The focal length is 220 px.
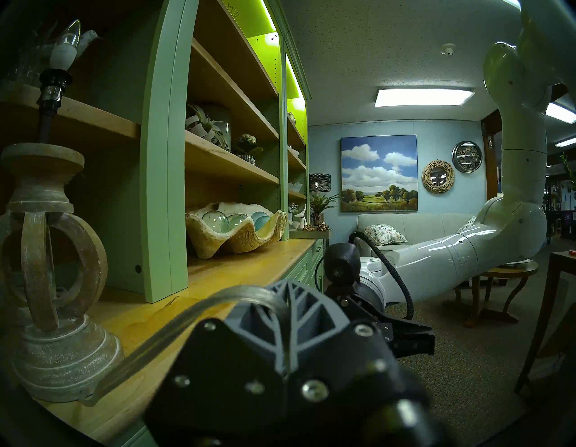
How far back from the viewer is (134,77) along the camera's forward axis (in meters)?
0.357

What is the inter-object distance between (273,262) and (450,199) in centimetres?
368.6

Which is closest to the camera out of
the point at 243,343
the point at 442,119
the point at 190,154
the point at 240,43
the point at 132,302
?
the point at 243,343

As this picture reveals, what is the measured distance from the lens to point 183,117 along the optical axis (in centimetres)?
44.0

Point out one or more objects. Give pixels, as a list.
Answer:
- cable (174, 325)

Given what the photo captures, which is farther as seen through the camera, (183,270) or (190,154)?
(190,154)

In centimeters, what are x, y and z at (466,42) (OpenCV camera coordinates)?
(166.6, -169.6, 146.9)

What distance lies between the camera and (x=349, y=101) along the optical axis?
287.5cm

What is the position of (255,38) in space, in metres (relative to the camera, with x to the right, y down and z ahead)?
(-0.215, -1.246, 1.291)

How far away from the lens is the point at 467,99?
2.384 metres

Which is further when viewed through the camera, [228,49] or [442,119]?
[442,119]

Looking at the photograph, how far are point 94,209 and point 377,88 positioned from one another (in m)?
3.111

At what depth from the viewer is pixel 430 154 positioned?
3.261m

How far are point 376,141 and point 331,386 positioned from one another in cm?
390.1

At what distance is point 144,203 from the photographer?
1.174 ft

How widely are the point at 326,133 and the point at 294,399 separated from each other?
3.911 metres

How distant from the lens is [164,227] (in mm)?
397

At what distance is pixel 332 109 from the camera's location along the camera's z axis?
3122 millimetres
